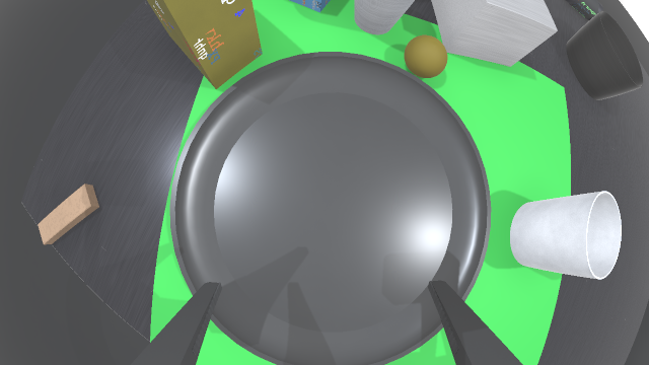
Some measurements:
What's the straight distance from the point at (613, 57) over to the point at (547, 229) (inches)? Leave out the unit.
11.5
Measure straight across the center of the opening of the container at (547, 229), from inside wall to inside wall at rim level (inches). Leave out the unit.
2.9
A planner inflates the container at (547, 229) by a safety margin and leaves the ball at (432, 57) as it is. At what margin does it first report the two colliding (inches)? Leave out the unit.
6.4
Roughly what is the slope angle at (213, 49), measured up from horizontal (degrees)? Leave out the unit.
90
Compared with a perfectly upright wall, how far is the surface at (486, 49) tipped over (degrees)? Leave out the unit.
0
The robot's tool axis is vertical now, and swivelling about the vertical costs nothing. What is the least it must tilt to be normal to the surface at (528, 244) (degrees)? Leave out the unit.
88
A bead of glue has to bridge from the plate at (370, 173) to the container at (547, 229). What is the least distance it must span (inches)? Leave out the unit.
1.8
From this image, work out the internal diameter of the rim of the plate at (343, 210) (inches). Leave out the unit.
10.5
